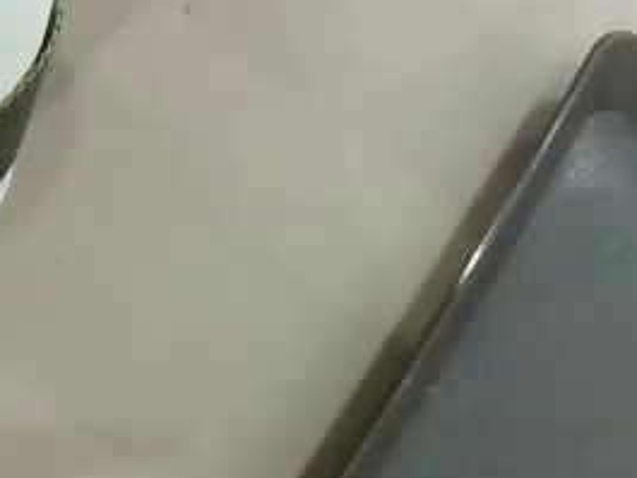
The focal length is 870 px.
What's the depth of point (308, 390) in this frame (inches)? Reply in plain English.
In this image, the depth of point (308, 390) is roughly 10.4 inches.
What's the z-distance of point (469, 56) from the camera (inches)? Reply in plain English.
In camera coordinates, point (469, 56) has a depth of 12.6 inches.
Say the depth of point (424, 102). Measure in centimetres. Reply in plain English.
The distance between the lens and point (424, 102) is 30.7 centimetres.
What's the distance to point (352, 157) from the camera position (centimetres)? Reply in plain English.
The camera sees point (352, 157) at a depth of 29.1 centimetres.
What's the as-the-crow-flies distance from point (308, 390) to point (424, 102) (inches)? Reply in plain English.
The real-world distance between point (308, 390) and point (424, 102) is approximately 4.4 inches.
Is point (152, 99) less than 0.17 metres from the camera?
No
